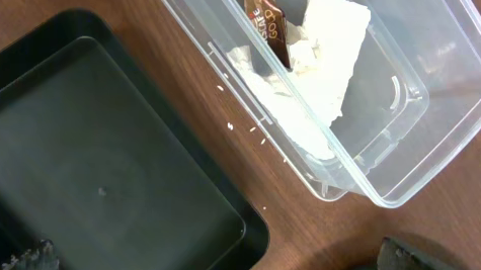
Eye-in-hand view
* **the shallow black tray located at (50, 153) L-R distance from jaws (centimetres; count right as positive):** -15.4
* **measured depth of the shallow black tray (centimetres):** 29.7
